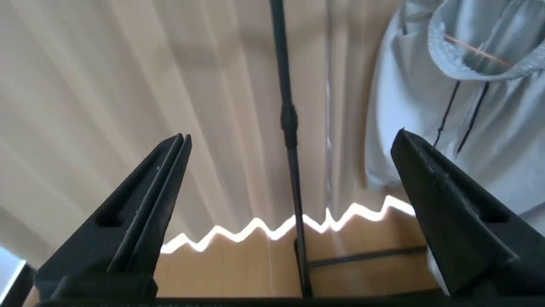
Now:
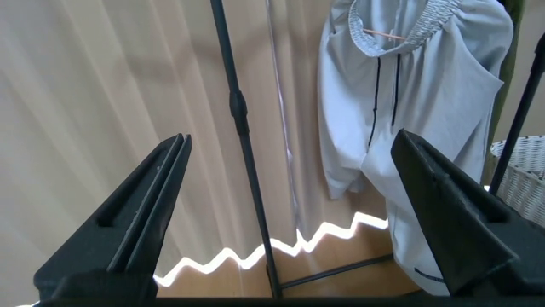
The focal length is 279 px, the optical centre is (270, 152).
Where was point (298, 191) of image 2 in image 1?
[334, 178]
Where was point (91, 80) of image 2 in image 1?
[132, 65]
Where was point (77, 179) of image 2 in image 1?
[119, 156]
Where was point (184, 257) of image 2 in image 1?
[216, 226]
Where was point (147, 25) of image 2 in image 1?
[191, 8]
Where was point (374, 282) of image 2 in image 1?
[398, 268]
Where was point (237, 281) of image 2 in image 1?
[265, 251]
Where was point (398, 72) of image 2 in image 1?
[482, 99]
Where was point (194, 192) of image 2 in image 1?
[230, 171]
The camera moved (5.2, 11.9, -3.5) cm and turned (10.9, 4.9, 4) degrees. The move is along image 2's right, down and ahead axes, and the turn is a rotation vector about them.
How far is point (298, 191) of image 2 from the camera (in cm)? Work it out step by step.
Match in image 1: (334, 178)
Lens distortion: small
Without the rotation = (334, 178) rotated by (-10.9, -4.9, -4) degrees = (315, 228)
Parallax in y = 228 - 191 = 37 px
Pixels from centre = 228 - 152 = 76 px
Depth = (focal length × move down - pixels from centre × move ahead) / parallax = (279 × 11.9 - 76 × (-3.5)) / 37 = (3320.1 - (-266)) / 37 = 3586.1 / 37 = 96.9 cm
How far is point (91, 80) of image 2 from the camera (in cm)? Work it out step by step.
Match in image 1: (132, 65)
Lens distortion: small
Without the rotation = (132, 65) rotated by (-10.9, -4.9, -4) degrees = (103, 128)
Parallax in y = 128 - 80 = 48 px
Pixels from centre = 128 - 152 = -24 px
Depth = (focal length × move down - pixels from centre × move ahead) / parallax = (279 × 11.9 - (-24) × (-3.5)) / 48 = (3320.1 - 84) / 48 = 3236.1 / 48 = 67.4 cm
